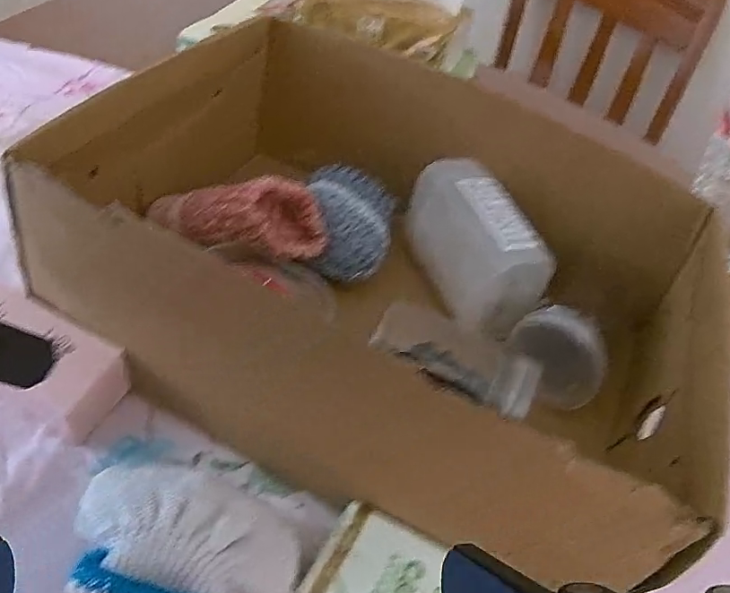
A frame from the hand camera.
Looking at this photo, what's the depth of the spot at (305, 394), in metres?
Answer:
Roughly 0.229 metres from the viewpoint.
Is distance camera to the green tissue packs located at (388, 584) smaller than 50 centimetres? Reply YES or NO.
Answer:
YES
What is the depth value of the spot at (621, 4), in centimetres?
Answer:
112.8 centimetres or so.
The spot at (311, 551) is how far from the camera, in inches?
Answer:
Maybe 10.1 inches.
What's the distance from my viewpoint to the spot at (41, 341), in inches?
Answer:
Its depth is about 7.8 inches.
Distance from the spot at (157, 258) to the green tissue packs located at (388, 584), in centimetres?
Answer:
Somewhere around 14.7 centimetres.
